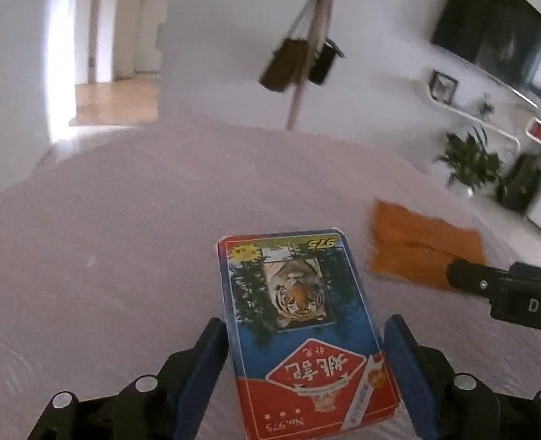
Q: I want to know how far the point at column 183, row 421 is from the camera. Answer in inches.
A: 2.6 in.
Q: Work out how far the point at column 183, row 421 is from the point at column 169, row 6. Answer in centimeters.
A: 157.2 cm.
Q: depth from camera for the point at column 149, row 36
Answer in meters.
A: 2.327 m.
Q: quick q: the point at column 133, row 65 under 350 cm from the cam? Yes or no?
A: Yes.
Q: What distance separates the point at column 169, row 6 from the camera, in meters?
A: 1.136 m.
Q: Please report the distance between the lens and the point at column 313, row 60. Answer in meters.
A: 1.161 m.
